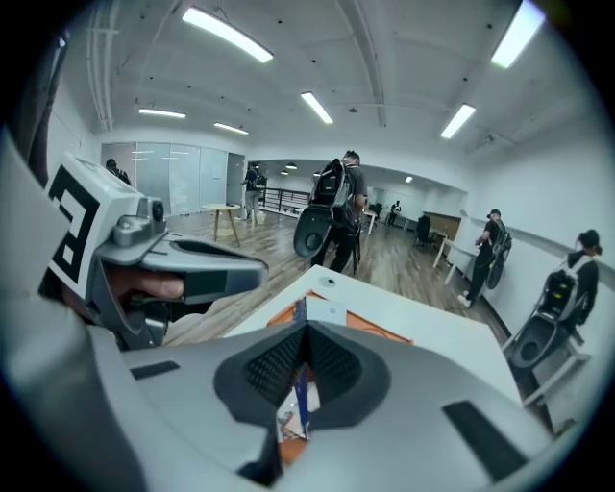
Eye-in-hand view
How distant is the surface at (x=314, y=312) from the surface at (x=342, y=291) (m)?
0.23
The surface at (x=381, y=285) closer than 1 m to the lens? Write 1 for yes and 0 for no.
0
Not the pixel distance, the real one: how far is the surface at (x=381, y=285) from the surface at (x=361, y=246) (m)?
1.58
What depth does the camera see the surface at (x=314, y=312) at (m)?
0.26
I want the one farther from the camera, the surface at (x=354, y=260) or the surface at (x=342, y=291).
surface at (x=354, y=260)
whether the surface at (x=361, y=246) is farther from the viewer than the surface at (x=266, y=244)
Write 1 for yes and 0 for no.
1
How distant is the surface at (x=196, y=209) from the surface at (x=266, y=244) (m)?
3.64
